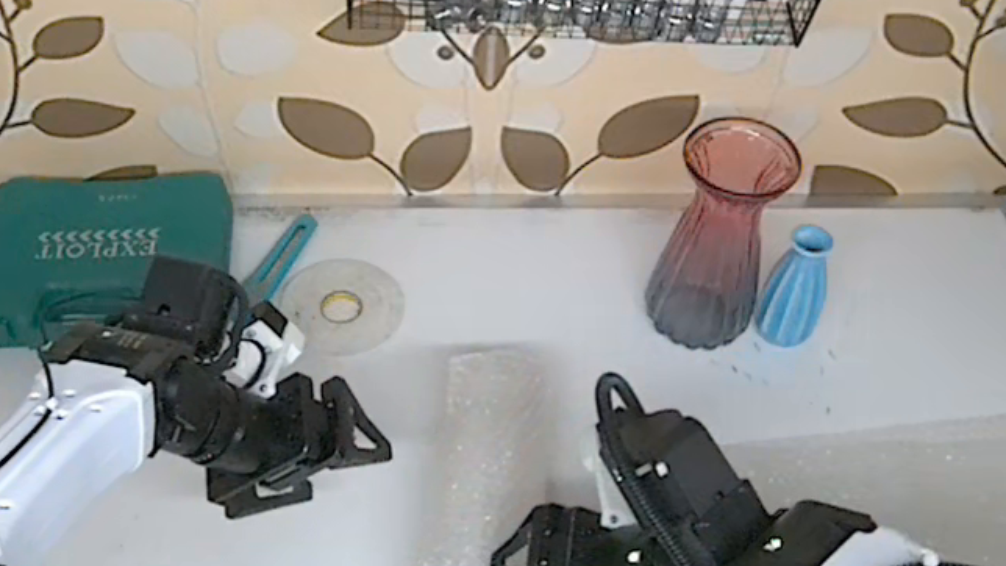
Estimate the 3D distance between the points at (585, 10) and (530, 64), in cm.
23.5
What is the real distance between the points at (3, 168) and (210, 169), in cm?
22.1
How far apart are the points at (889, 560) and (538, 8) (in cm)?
50.1
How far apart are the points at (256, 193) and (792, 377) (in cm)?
59.3
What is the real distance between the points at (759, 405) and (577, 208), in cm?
29.4
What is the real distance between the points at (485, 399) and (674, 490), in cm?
30.6
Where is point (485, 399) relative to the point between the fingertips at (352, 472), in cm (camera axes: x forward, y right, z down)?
8.9, 10.7, -5.0
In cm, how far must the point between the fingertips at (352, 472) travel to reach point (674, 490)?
28.4
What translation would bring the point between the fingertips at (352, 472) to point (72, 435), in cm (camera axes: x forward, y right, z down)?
-29.6, -12.6, -5.9
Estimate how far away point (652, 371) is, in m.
1.095
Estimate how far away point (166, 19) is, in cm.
108.8
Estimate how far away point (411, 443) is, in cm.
103.2
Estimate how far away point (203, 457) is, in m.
0.770
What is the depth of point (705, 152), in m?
0.996
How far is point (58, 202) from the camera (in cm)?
117.2
